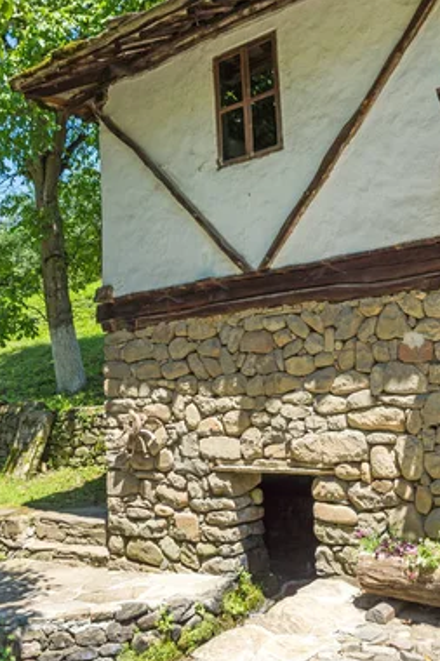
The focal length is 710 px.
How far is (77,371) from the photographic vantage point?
11979 mm

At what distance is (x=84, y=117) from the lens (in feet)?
26.1

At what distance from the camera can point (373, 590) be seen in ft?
16.3

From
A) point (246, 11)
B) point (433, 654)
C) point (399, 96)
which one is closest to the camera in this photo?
point (433, 654)

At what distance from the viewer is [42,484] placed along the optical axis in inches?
389

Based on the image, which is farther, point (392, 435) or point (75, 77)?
point (75, 77)

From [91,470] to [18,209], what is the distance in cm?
570

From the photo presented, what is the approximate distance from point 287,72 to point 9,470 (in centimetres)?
731

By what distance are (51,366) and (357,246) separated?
10486 mm

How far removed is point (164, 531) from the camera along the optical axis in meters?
6.81

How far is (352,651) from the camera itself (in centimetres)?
440

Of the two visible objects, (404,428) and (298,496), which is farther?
(298,496)

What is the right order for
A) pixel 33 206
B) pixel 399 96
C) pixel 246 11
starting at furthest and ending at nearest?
pixel 33 206
pixel 246 11
pixel 399 96

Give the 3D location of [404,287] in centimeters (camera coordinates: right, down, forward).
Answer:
(135, -32, 520)

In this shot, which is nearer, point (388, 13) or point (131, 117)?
point (388, 13)

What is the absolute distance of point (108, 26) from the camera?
602cm

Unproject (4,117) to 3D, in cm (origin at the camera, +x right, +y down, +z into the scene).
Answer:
(-324, -320, 1045)

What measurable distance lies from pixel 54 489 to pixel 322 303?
5438 millimetres

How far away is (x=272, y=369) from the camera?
6021mm

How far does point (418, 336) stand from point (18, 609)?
3824 millimetres

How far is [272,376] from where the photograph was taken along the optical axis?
601 cm

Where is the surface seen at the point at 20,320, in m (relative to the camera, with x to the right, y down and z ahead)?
(-3.43, -0.17, 12.22)

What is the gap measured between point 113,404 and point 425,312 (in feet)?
11.3
